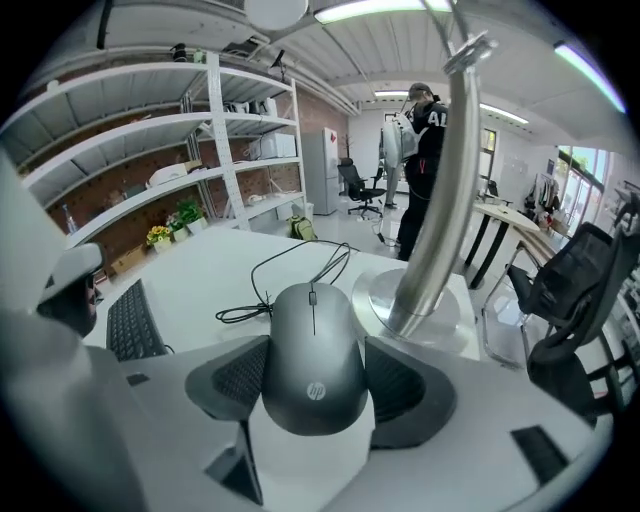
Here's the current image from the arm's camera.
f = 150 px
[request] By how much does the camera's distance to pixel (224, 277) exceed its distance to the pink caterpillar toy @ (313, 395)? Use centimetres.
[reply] Not found.
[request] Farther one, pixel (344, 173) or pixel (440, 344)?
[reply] pixel (344, 173)
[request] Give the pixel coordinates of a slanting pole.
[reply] (440, 190)
